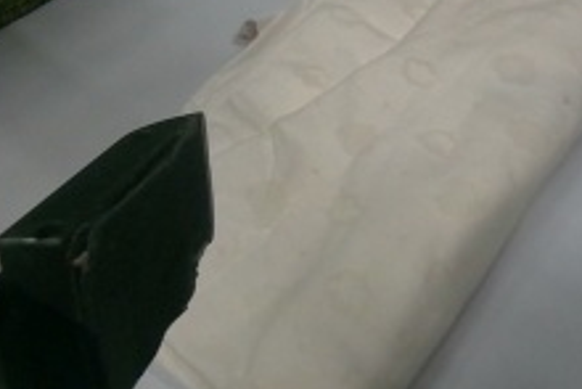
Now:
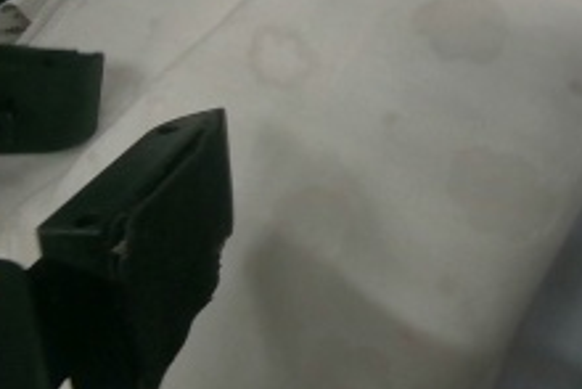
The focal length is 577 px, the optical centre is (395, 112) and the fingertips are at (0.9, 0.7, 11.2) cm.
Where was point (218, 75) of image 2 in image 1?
[385, 77]
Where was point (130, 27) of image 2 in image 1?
[326, 50]
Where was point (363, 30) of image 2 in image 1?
[465, 65]
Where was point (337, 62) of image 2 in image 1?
[450, 77]
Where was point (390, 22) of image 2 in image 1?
[479, 63]
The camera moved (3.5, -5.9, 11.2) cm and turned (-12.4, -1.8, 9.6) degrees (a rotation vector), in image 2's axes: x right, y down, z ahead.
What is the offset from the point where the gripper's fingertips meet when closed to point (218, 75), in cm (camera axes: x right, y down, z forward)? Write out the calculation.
Match in image 1: (385, 77)
Lens distortion: small
Corrected for the turn = (385, 77) rotated by (12.4, 1.8, -9.6) degrees = (386, -51)
Shift in x = 386 - 218 = 168 px
Pixels from centre = 386 - 395 = -9 px
Depth = (focal length * move right - pixels from centre * move ahead) / shift = (577 * 3.5 - (-9) * 11.2) / 168 = (2019.5 - (-100.8)) / 168 = 2120.3 / 168 = 12.6 cm
Right of the camera = (x - centre x) * depth / focal length = (218 - 395) * 12.6 / 577 = -3.9 cm
Down from the camera = (y - centre y) * depth / focal length = (75 - 112) * 12.6 / 577 = -0.8 cm
Offset = (right, down, depth) - fingertips = (-3.9, -0.8, 12.6) - (0.9, 0.7, 11.2) = (-4.8, -1.5, 1.4) cm
Between the fingers? no
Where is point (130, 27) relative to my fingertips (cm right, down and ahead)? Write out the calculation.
Match in image 1: (326, 50)
Lens distortion: small
Corrected for the turn = (326, 50) rotated by (12.4, 1.8, -9.6) degrees = (321, -69)
Shift in x = 321 - 130 = 191 px
Pixels from centre = 321 - 395 = -74 px
Depth = (focal length * move right - pixels from centre * move ahead) / shift = (577 * 3.5 - (-74) * 11.2) / 191 = (2019.5 - (-828.8)) / 191 = 2848.3 / 191 = 14.9 cm
Right of the camera = (x - centre x) * depth / focal length = (130 - 395) * 14.9 / 577 = -6.8 cm
Down from the camera = (y - centre y) * depth / focal length = (27 - 112) * 14.9 / 577 = -2.2 cm
Offset = (right, down, depth) - fingertips = (-6.8, -2.2, 14.9) - (0.9, 0.7, 11.2) = (-7.7, -2.9, 3.7) cm
Between the fingers? no
